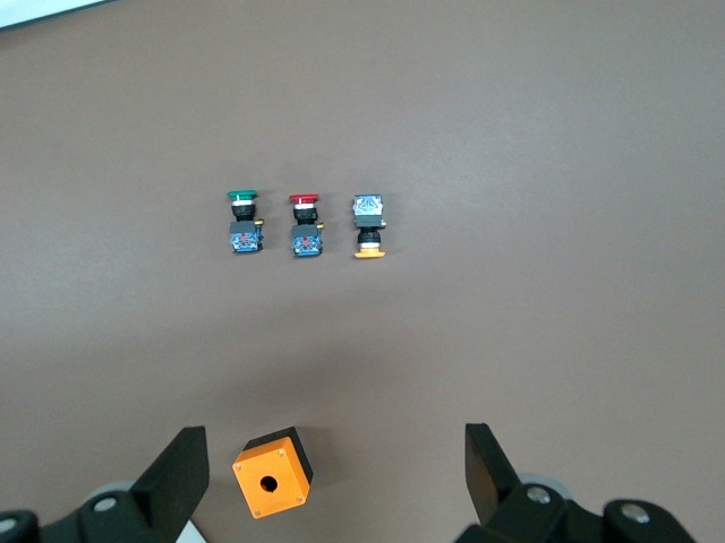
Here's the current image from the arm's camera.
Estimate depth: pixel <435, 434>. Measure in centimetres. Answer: Approximately 60.0 cm
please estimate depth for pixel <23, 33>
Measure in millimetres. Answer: Approximately 570 mm
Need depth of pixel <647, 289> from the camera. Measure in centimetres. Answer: Approximately 56.3 cm
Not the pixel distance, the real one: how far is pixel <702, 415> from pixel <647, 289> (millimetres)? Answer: Approximately 189 mm
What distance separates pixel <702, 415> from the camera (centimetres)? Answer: Approximately 57.7 cm
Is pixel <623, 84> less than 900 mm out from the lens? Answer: Yep
